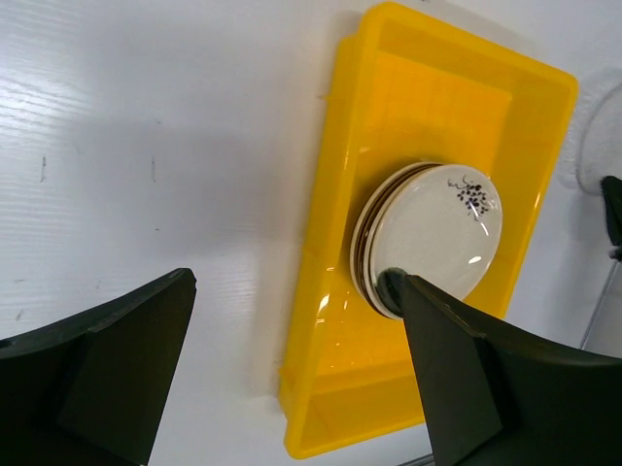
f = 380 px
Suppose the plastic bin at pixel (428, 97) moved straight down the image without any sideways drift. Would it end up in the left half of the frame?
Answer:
no
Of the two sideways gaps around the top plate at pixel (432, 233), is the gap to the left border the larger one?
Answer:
yes
